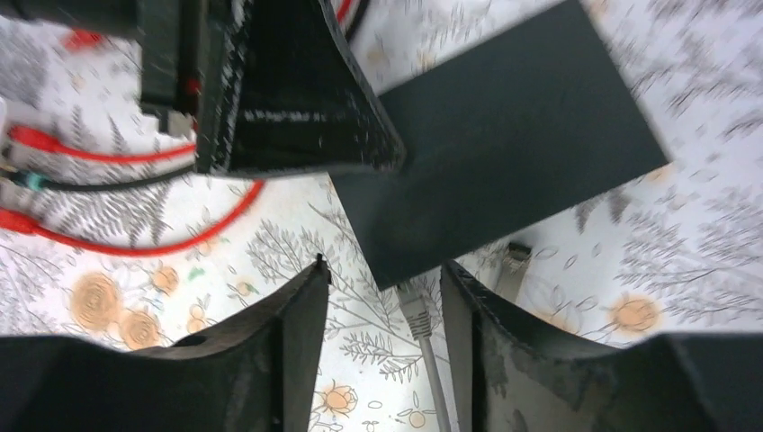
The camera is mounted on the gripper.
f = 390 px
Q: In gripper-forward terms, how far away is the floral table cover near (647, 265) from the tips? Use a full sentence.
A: For the fingertips to be even with the floral table cover, the arm must advance 0.033 metres.
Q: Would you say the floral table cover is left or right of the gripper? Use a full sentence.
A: The floral table cover is positioned to the gripper's right.
